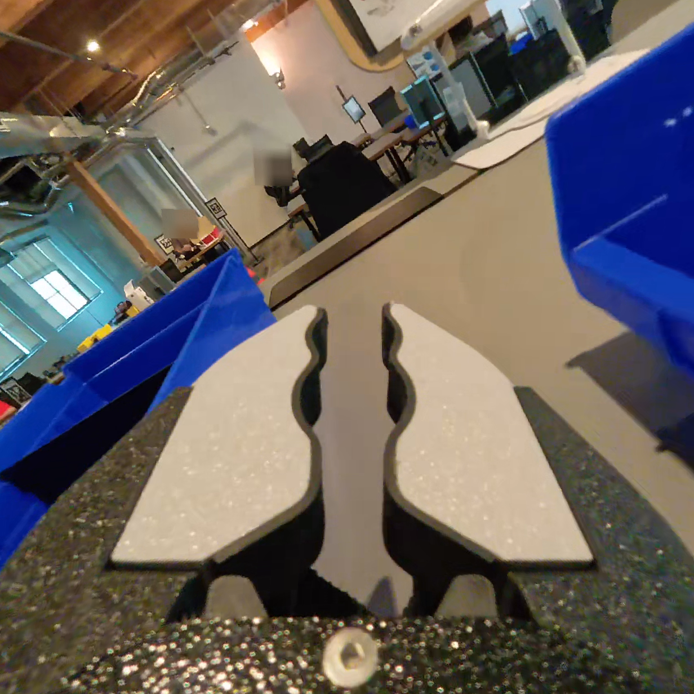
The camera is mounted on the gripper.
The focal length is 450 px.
the surface at x=345, y=181 vs the surface at x=198, y=430 depth delta ... 109.8 inches
the surface at x=345, y=154-the surface at x=96, y=20 closer to camera ... the surface at x=345, y=154
camera-to-surface at x=199, y=611 distance ... 2.5 inches
the surface at x=669, y=437 distance from viewpoint ... 6.3 inches
